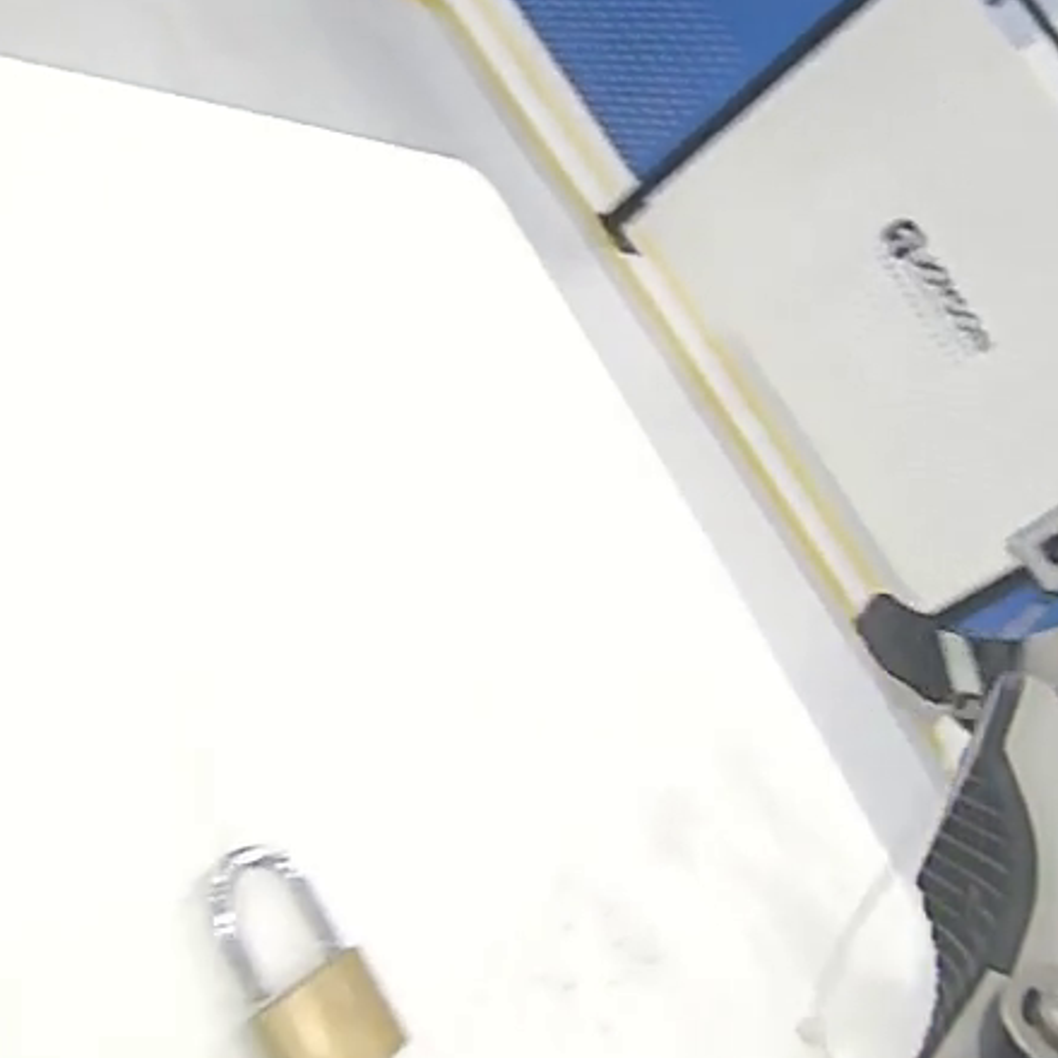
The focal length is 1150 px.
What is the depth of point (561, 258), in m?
2.918
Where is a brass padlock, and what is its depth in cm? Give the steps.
Position in the image: (328, 1032)
Edges: (253, 1035), (371, 969)
Apparent span = sqrt((371 - 253)^2 + (1035 - 969)^2) = 135 px
Real span: about 4.0 cm
Depth = focal length * real span / apparent span = 1150 * 4.0 / 135 = 34.1 cm
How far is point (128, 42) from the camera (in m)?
1.988
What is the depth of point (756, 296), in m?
3.057
